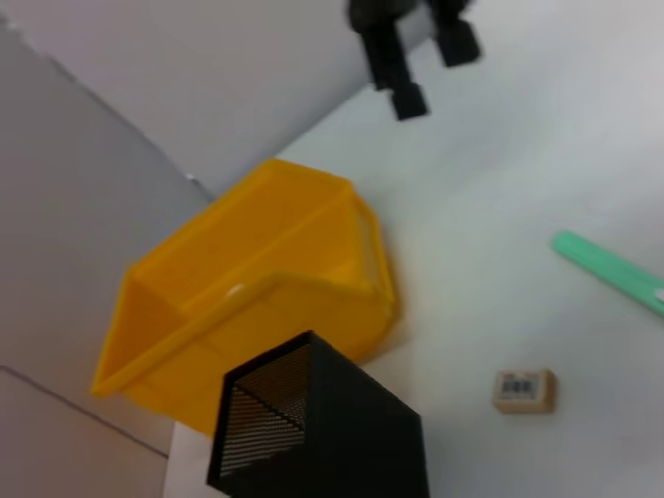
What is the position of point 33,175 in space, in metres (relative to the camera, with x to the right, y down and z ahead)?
(-0.285, -0.074, 0.626)

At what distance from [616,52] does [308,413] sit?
1.244 ft

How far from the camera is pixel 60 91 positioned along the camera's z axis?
0.735 m

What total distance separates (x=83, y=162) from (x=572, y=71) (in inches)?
19.76

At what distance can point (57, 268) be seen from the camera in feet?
1.929

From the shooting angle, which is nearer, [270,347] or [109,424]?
[270,347]

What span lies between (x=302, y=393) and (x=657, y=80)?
0.330 m

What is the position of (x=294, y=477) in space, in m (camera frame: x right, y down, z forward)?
(-0.016, 0.117, 0.328)

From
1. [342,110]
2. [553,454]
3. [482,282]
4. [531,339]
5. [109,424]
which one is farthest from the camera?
[342,110]

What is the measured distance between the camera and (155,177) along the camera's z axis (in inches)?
31.39

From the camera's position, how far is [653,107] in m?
0.438

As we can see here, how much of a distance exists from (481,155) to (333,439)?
0.999ft

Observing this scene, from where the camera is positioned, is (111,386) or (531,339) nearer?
(531,339)

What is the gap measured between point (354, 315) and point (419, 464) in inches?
4.34

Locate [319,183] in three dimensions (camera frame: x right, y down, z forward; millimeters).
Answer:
(-5, -56, 518)

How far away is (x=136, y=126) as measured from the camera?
814 millimetres

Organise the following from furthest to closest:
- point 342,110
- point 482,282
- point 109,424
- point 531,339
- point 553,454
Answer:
point 342,110 → point 109,424 → point 482,282 → point 531,339 → point 553,454

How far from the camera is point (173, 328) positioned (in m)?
0.576

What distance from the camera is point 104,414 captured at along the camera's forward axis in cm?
54.4

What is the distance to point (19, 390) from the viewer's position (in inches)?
19.31

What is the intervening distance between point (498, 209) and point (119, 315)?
0.319m

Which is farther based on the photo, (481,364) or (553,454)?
(481,364)

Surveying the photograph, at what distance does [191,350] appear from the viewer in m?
0.455
